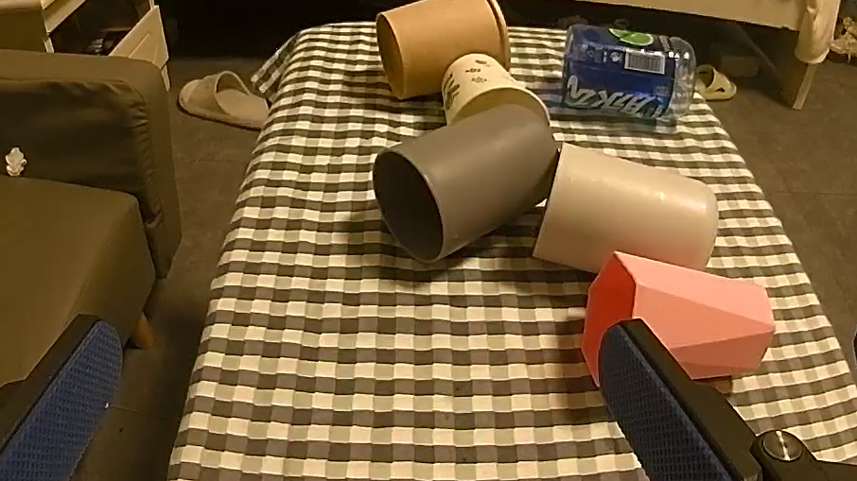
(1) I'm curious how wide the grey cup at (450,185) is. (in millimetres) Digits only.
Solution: 66
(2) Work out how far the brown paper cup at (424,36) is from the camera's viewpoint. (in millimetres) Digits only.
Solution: 443
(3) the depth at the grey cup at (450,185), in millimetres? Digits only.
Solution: 313
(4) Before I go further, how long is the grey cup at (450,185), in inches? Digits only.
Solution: 4.6
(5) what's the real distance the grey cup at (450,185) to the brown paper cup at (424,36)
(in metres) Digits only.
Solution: 0.169
